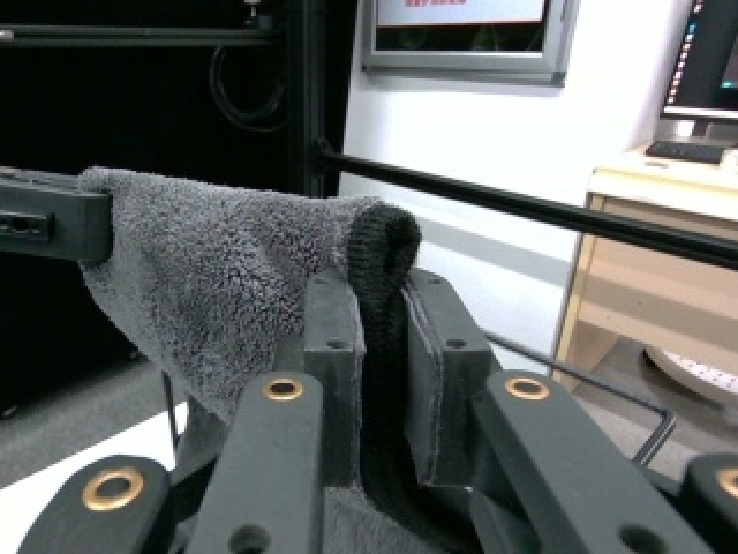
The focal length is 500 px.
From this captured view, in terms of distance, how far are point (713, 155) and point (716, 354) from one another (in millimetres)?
475

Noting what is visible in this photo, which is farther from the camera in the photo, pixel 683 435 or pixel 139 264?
pixel 683 435

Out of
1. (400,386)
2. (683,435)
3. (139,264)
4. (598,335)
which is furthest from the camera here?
(598,335)

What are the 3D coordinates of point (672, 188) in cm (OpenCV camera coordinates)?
(65.5, -19.3, 113.6)

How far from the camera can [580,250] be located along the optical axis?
1.330 meters

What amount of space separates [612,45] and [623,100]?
157 millimetres

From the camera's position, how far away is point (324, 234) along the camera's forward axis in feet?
0.358

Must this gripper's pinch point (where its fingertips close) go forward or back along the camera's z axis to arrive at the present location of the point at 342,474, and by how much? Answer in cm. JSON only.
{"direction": "back", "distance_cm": 3.1}

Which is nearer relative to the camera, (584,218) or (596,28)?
(584,218)

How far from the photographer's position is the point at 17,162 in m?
1.047

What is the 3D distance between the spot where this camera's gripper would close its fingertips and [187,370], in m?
0.071

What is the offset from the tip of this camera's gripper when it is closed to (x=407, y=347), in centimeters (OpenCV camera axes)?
(0.7, 0.7, -1.6)

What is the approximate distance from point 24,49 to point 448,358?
1260mm

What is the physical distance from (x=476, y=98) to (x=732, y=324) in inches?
31.87

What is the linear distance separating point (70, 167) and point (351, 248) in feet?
4.203

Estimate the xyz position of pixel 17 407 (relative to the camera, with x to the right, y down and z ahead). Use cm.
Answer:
(-100.7, 37.4, 135.0)

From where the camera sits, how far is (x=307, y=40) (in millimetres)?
1317

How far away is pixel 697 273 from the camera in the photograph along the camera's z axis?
120.4cm

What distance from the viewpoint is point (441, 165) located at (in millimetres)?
1498

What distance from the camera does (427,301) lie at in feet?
0.309

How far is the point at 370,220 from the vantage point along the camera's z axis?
4.01 inches

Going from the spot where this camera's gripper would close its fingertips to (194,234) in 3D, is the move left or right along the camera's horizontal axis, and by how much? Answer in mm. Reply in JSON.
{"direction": "left", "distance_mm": 51}

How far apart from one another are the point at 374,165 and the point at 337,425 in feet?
4.136

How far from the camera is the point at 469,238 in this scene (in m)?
1.534

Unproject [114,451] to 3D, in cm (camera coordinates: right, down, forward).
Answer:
(-26.2, 18.0, 49.4)

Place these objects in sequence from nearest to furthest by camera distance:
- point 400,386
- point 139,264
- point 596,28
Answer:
point 400,386 → point 139,264 → point 596,28

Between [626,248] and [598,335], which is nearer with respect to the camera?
[626,248]
